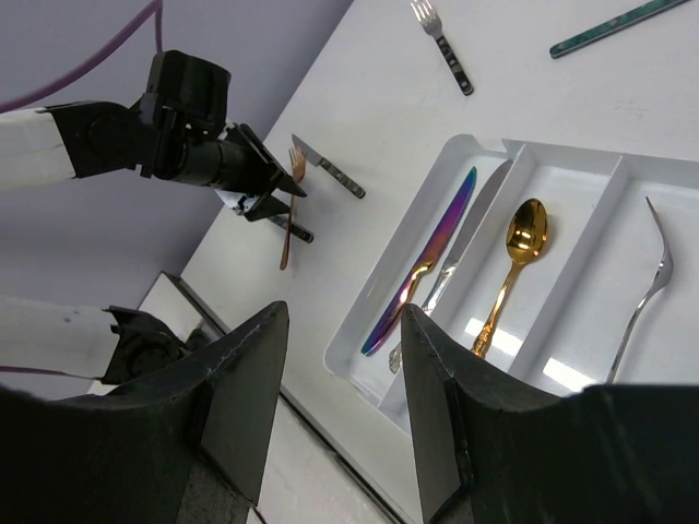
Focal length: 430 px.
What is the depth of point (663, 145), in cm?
33.3
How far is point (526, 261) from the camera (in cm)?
35.3
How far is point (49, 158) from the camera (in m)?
0.34
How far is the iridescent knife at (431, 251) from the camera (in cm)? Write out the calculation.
Actual size ≈ 20.3 cm
Edges: (368, 355), (476, 179)
Size in pixels = √((476 - 368)² + (355 - 179)²) = 206 px
Distance = focal length × actual size / size in pixels = 430 × 20.3 / 206 = 42.4 cm
